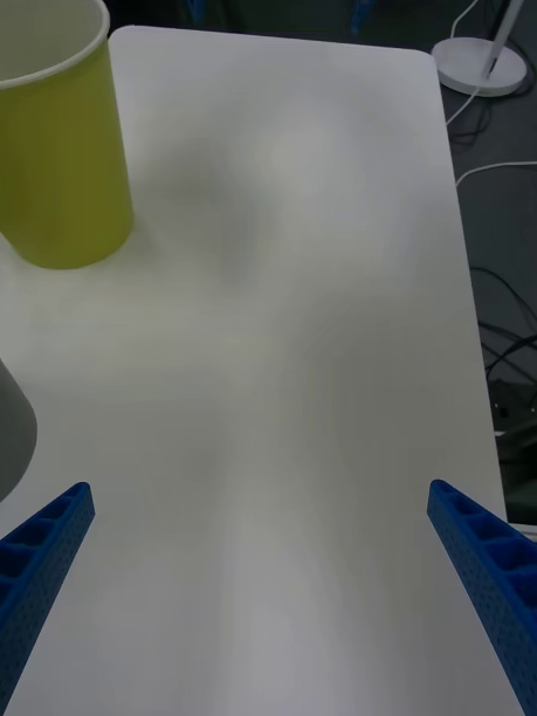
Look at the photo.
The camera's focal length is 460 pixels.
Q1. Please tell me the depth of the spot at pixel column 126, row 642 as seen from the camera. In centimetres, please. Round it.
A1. around 36 centimetres

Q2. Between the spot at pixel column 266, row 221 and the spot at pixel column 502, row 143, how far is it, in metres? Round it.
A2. around 1.86 metres

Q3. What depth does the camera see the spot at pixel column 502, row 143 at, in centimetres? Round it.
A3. around 198 centimetres

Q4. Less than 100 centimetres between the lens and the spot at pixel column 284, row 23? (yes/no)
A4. no

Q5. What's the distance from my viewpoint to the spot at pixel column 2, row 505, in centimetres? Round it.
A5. around 41 centimetres

